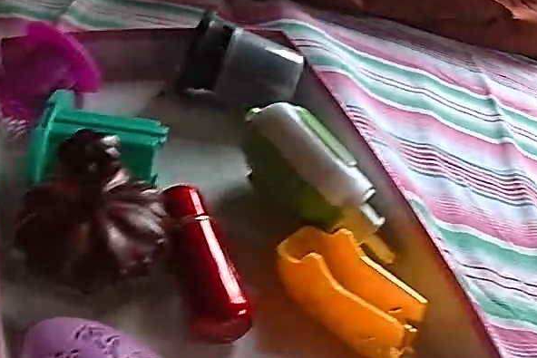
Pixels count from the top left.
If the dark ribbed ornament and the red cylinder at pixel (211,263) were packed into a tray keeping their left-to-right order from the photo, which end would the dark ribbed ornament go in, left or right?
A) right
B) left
B)
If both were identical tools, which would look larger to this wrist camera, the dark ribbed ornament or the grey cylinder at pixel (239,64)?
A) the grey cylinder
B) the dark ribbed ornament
B)
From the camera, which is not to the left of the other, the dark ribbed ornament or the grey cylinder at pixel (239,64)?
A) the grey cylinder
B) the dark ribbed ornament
A)
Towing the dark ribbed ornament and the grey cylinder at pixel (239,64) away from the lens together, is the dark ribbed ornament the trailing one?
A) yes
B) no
A)
